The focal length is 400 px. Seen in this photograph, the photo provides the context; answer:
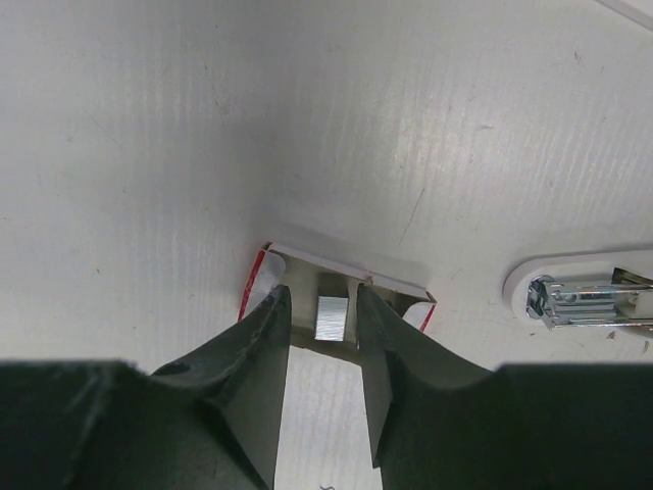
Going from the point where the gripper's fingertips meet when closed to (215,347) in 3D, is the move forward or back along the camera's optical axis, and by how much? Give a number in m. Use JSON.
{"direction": "back", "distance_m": 0.061}

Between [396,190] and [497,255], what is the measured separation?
0.164ft

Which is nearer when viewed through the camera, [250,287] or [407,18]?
[407,18]

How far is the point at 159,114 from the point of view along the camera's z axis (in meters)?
0.137

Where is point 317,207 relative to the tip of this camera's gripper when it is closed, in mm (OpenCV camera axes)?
(-2, -33, 0)

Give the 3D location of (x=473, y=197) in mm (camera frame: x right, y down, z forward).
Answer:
(55, -19, 149)

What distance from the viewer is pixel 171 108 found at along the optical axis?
136 millimetres

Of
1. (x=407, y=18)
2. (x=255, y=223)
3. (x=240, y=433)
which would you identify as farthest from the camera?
(x=255, y=223)

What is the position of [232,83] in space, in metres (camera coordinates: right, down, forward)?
(-0.032, -0.055, 0.133)

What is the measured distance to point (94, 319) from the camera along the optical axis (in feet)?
0.547

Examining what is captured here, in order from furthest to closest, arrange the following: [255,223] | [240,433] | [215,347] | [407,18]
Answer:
[255,223] > [407,18] > [215,347] > [240,433]

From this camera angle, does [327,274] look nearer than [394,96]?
No

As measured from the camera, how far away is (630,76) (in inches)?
5.27

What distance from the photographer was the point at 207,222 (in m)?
0.151

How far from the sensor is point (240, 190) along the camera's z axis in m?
0.147

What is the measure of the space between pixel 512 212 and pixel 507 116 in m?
0.036

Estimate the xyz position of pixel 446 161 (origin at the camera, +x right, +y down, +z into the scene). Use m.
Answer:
(0.043, -0.031, 0.144)

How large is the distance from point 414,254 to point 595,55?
0.090m

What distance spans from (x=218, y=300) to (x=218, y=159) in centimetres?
5.8

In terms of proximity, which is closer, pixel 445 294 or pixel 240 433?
pixel 240 433

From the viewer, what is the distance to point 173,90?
0.134 meters

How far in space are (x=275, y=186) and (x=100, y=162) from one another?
6.4cm

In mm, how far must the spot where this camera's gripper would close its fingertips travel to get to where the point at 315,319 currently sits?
17

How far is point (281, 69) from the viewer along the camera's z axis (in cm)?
13.2

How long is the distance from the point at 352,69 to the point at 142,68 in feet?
0.230

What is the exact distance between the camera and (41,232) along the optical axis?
0.152 m

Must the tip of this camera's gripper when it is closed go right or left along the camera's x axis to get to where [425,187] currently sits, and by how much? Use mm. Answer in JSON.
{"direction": "right", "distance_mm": 38}
